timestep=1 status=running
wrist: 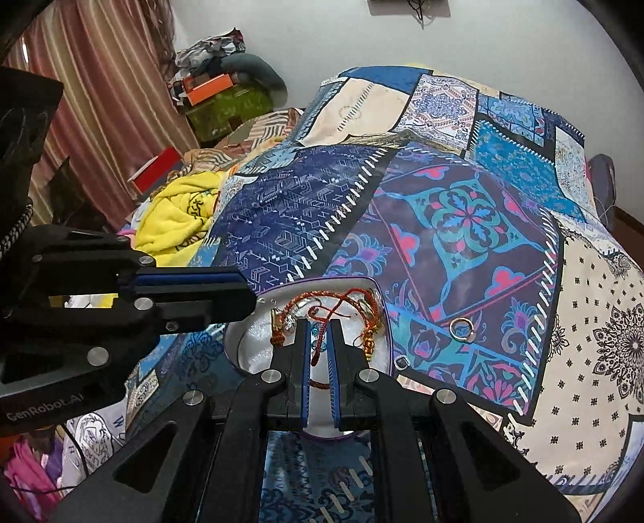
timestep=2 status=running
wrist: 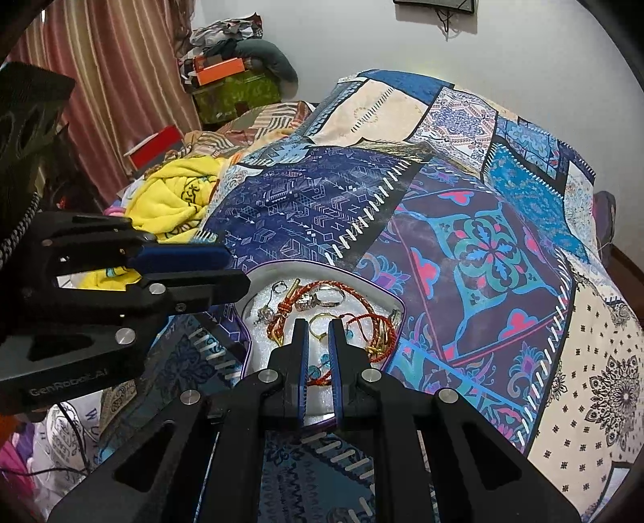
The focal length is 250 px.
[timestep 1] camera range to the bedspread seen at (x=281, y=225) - 23.6 cm
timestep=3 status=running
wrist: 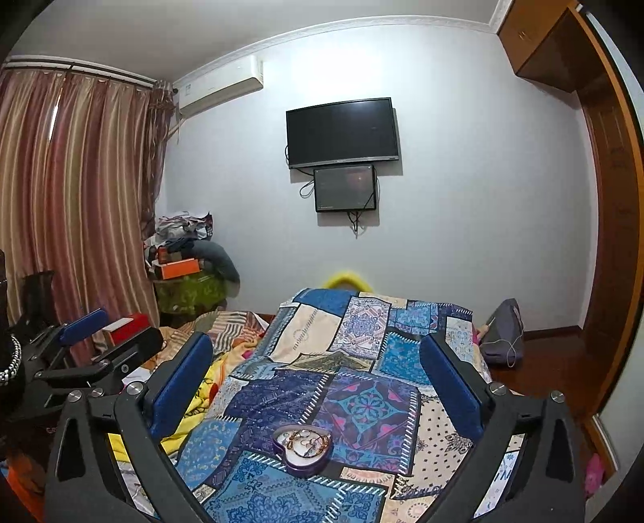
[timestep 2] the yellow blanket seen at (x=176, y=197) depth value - 40.7 cm
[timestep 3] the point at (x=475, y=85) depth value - 117.6 cm
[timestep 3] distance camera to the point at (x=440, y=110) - 130.9 cm
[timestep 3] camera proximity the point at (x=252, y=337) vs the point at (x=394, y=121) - the point at (x=252, y=337)
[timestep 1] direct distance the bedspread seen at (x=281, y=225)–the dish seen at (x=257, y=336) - 12.3 cm
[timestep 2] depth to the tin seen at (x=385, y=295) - 14.0 cm
